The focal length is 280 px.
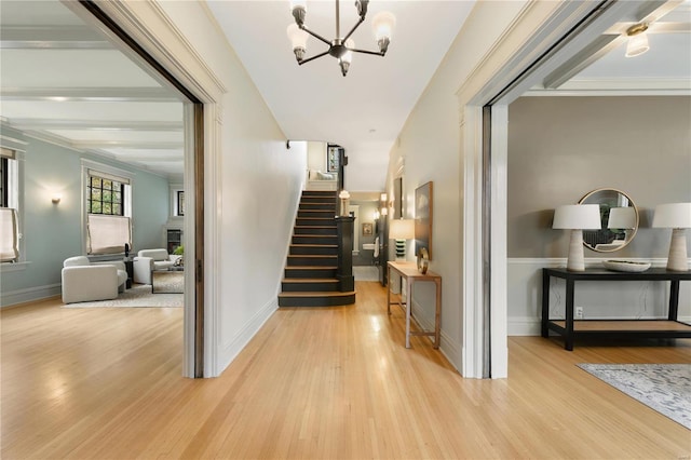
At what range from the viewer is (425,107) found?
3480 mm

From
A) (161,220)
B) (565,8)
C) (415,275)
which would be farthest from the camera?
(161,220)

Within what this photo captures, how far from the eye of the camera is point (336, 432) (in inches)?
67.7

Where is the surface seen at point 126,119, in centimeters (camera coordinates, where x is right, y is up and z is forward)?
(-369, 187, 478)

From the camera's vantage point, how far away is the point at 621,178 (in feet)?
11.2

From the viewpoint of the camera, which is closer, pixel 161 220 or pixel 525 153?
pixel 525 153

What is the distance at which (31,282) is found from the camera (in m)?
5.05

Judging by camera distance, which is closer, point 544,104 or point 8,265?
point 544,104

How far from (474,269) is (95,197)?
8332 mm

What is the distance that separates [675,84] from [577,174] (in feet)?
4.91

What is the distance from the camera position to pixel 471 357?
2.38m

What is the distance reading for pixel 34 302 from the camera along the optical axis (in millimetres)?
4957

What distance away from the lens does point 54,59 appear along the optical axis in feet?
9.80

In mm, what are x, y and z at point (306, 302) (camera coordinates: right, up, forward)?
(-651, -1204, 4672)

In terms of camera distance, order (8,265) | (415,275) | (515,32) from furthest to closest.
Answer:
(8,265)
(415,275)
(515,32)

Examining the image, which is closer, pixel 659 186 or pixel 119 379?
pixel 119 379

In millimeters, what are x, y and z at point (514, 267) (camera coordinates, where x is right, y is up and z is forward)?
(2050, -452, 3432)

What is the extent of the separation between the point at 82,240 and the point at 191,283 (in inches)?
228

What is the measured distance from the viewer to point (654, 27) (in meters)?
2.41

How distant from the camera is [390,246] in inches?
232

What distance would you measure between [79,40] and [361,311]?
435cm

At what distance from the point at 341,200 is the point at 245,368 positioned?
399 cm

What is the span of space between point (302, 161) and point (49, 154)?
5.22 m
